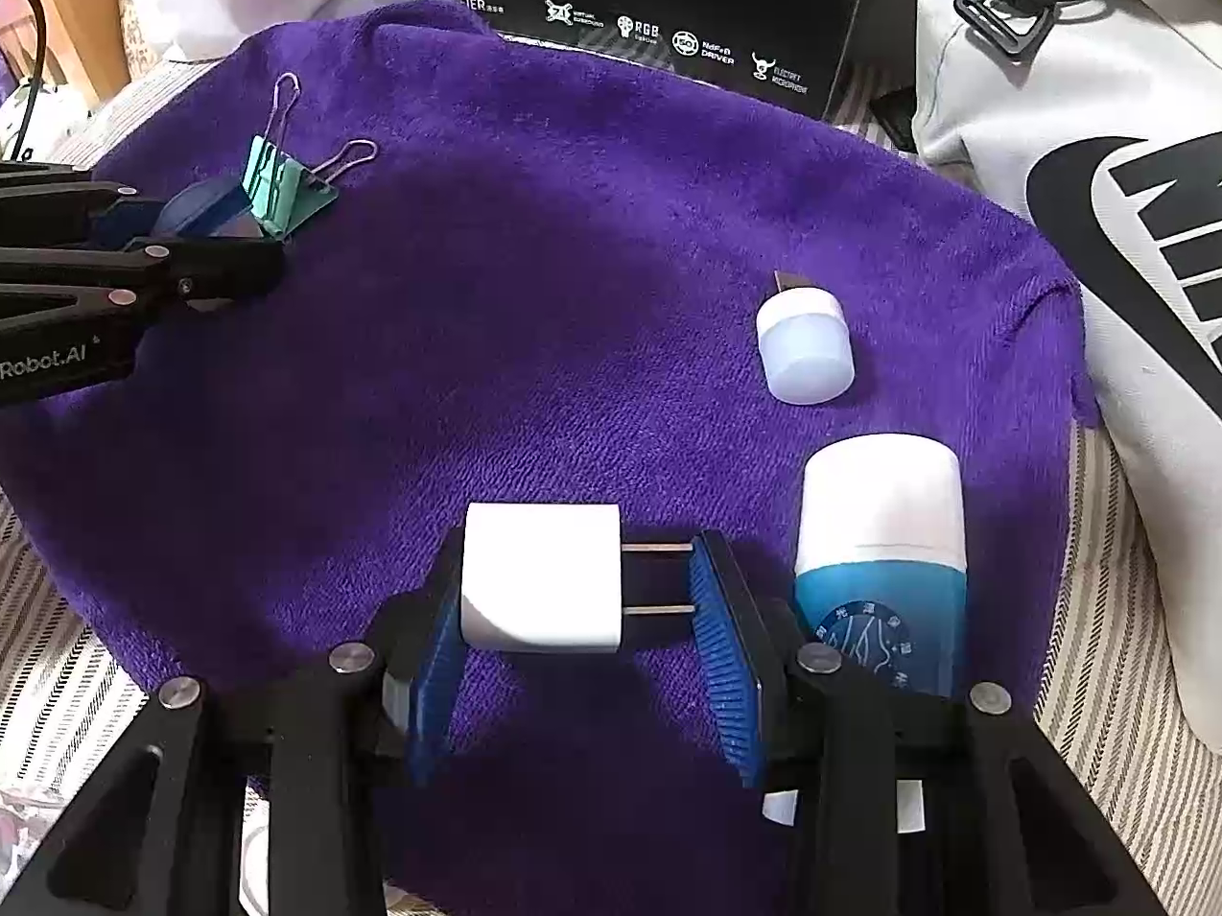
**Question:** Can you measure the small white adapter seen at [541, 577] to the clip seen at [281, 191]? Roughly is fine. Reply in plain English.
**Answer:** The distance separating the small white adapter and the clip is roughly 155 millimetres.

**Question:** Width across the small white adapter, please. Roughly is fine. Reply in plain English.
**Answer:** To fit around the small white adapter, the fingers should spread 28 millimetres.

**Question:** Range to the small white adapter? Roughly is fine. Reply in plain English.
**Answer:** The depth of the small white adapter is 100 millimetres.

